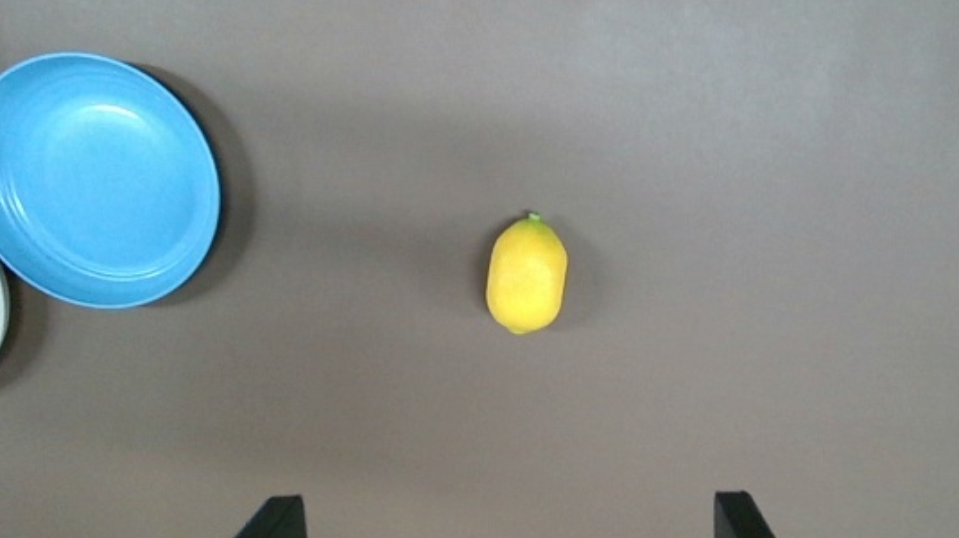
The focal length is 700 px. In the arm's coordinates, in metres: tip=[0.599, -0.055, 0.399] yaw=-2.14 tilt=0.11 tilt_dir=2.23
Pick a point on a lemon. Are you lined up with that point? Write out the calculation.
Lemon: pixel (527, 257)
Where the gripper would land: (558, 217)
Error right in the picture ≈ -0.021 m
Error up in the picture ≈ -0.019 m
Picture right, in the arm's axes = (cos(yaw), sin(yaw)) = (cos(-2.14), sin(-2.14)) = (-0.539, -0.842)
Picture up, in the arm's axes = (-sin(yaw), cos(yaw)) = (0.842, -0.539)
Move = error right × picture right + error up × picture up = -0.021 × (-0.539, -0.842) + (-0.019) × (0.842, -0.539) = (-0.005, 0.028) m
Target = tip + move = (0.599, -0.055) + (-0.005, 0.028) = (0.594, -0.027) m
Length of the move = √((-0.005)² + 0.028²) = 0.028 m
Lined up (within 0.02 m)? 0.028 ≥ 0.02, so no
